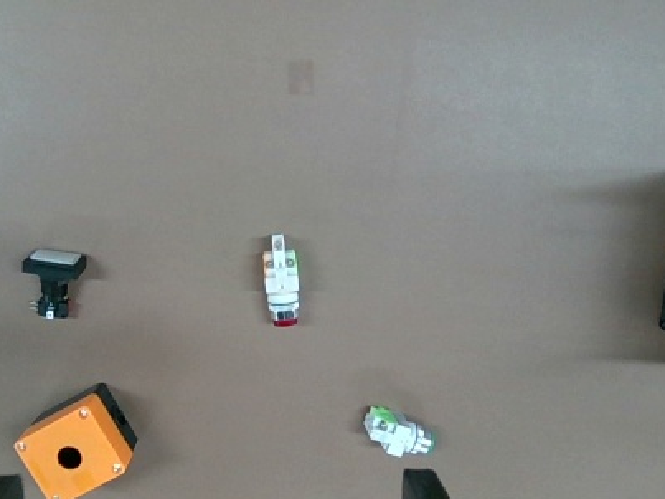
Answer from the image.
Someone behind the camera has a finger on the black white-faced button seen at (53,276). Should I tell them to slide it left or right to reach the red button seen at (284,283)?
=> right
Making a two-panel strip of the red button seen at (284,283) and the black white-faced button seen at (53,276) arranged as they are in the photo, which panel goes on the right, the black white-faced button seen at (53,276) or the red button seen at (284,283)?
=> the red button
